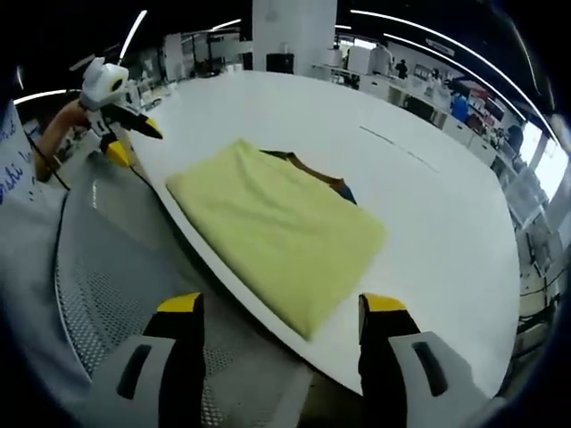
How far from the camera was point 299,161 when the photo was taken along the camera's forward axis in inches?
14.56

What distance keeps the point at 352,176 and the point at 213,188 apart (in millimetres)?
266

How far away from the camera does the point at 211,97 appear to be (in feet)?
2.40

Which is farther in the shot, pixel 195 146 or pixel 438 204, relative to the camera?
pixel 195 146

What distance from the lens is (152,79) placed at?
3.46 m

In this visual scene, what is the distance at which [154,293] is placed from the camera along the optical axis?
0.653ft

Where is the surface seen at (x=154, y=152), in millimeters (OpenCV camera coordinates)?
(-358, -178, 424)

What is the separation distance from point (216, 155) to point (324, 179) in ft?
0.78

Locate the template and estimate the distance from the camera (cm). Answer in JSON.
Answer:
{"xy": [317, 171], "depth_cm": 35.3}

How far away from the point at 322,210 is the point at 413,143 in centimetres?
51.2

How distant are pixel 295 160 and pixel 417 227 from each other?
0.887 feet

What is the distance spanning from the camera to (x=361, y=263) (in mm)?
229

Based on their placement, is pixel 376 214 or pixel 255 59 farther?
pixel 255 59

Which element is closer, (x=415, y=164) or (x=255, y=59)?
(x=415, y=164)

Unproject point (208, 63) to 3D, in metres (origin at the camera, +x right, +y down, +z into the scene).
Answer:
(-2.342, -4.823, 4.227)

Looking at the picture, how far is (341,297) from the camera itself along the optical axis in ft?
0.68

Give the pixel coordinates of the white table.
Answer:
(446, 205)

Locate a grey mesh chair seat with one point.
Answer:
(125, 294)

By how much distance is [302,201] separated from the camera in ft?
0.95

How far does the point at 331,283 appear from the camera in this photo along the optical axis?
0.21 m
